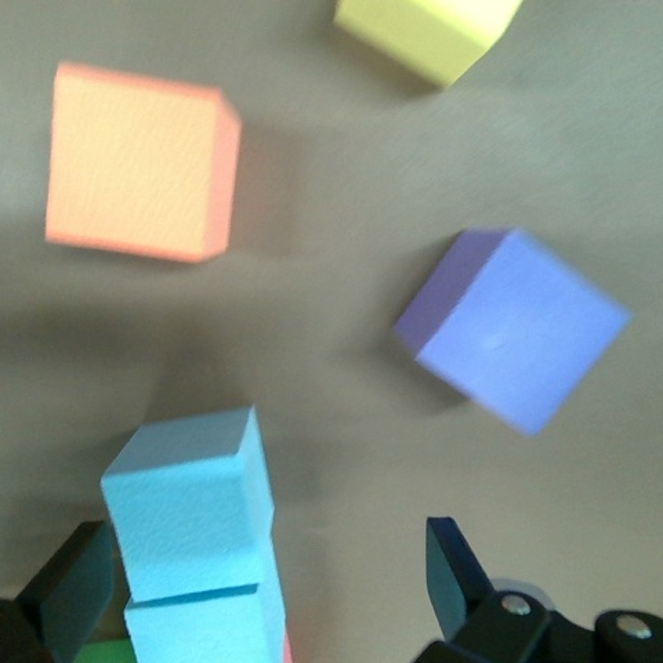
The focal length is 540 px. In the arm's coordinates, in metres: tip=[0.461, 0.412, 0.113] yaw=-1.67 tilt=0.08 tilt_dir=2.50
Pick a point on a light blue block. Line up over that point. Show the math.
Light blue block: at (185, 489)
Where the gripper would land: (289, 409)
Error right in the picture ≈ -0.039 m
Error up in the picture ≈ -0.013 m
Picture right, in the arm's axes = (cos(yaw), sin(yaw)) = (cos(-1.67), sin(-1.67)) = (-0.099, -0.995)
Picture up, in the arm's axes = (-sin(yaw), cos(yaw)) = (0.995, -0.099)
Move = error right · picture right + error up · picture up = -0.039 · (-0.099, -0.995) + (-0.013) · (0.995, -0.099) = (-0.009, 0.040) m
New position = tip + move = (0.461, 0.412) + (-0.009, 0.040) = (0.452, 0.452) m
Distance to move = √((-0.009)² + 0.040²) = 0.041 m
Already lined up (within 0.02 m)? 0.041 ≥ 0.02, so no
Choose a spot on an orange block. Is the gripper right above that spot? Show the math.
Orange block: at (142, 159)
Where the gripper would land: (289, 409)
Error right in the picture ≈ -0.048 m
Error up in the picture ≈ 0.117 m
Picture right, in the arm's axes = (cos(yaw), sin(yaw)) = (cos(-1.67), sin(-1.67)) = (-0.099, -0.995)
Picture up, in the arm's axes = (-sin(yaw), cos(yaw)) = (0.995, -0.099)
Move = error right · picture right + error up · picture up = -0.048 · (-0.099, -0.995) + 0.117 · (0.995, -0.099) = (0.121, 0.036) m
New position = tip + move = (0.461, 0.412) + (0.121, 0.036) = (0.582, 0.448) m
Distance to move = √(0.121² + 0.036²) = 0.126 m
Lined up (within 0.02 m)? 0.126 ≥ 0.02, so no
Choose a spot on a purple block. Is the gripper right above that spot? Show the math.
Purple block: at (504, 321)
Where the gripper would land: (289, 409)
Error right in the picture ≈ 0.088 m
Error up in the picture ≈ 0.055 m
Picture right, in the arm's axes = (cos(yaw), sin(yaw)) = (cos(-1.67), sin(-1.67)) = (-0.099, -0.995)
Picture up, in the arm's axes = (-sin(yaw), cos(yaw)) = (0.995, -0.099)
Move = error right · picture right + error up · picture up = 0.088 · (-0.099, -0.995) + 0.055 · (0.995, -0.099) = (0.046, -0.093) m
New position = tip + move = (0.461, 0.412) + (0.046, -0.093) = (0.507, 0.319) m
Distance to move = √(0.046² + (-0.093)²) = 0.104 m
Lined up (within 0.02 m)? 0.104 ≥ 0.02, so no
